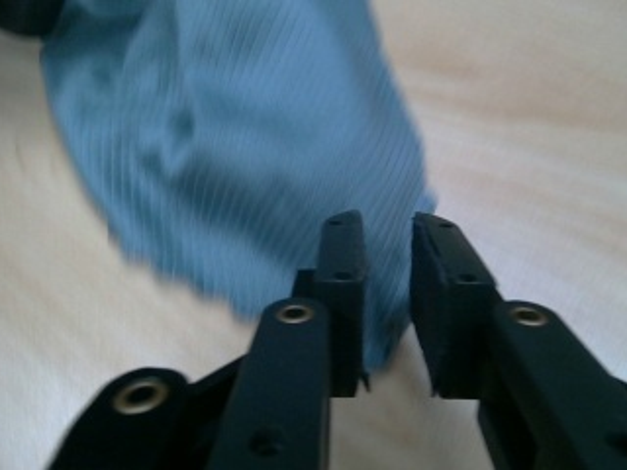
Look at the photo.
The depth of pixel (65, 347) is 129 mm.
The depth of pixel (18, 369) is 128 mm.
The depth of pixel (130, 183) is 141 mm.
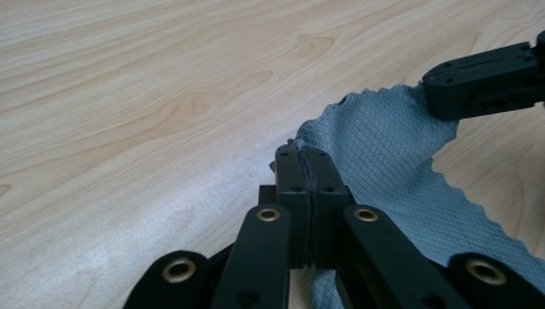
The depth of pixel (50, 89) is 170 mm.
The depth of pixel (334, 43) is 226 mm.
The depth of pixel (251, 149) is 167 mm.
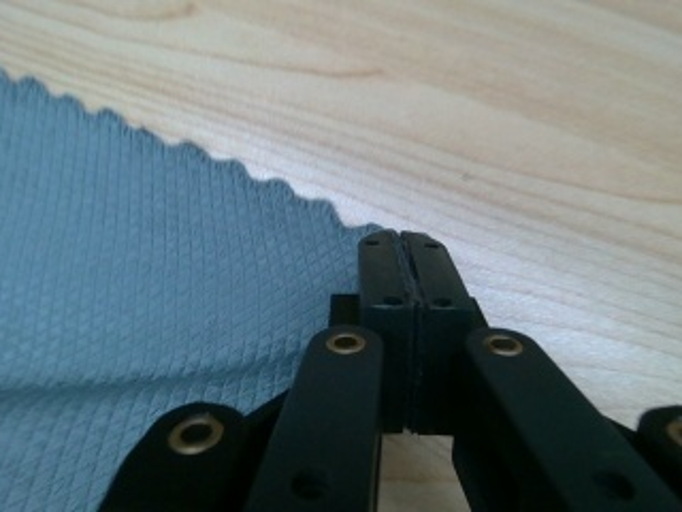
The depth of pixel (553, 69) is 140 mm.
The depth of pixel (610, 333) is 111 mm.
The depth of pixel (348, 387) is 60 mm.
